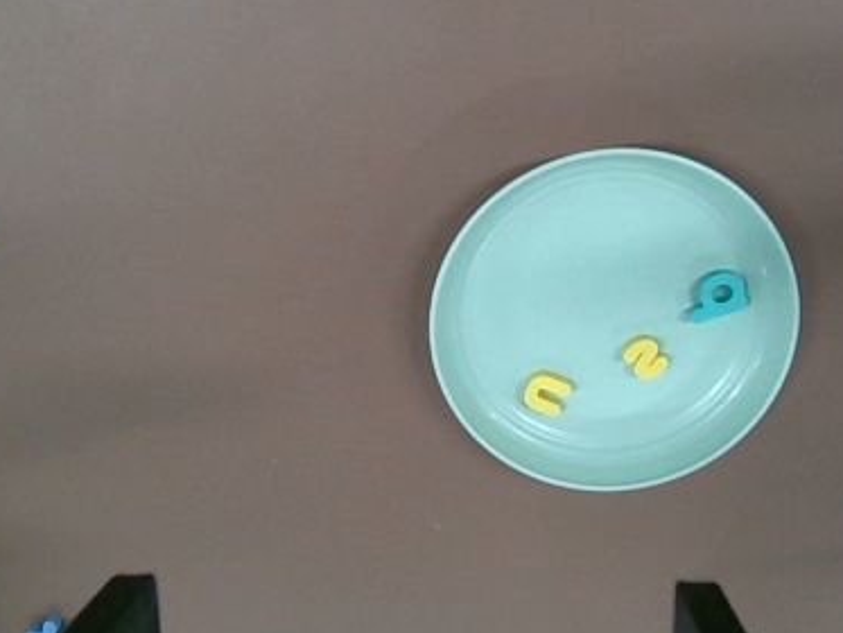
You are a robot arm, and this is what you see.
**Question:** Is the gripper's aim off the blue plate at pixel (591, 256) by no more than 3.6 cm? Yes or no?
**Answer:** No

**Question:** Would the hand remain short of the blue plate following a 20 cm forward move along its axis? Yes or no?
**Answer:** Yes

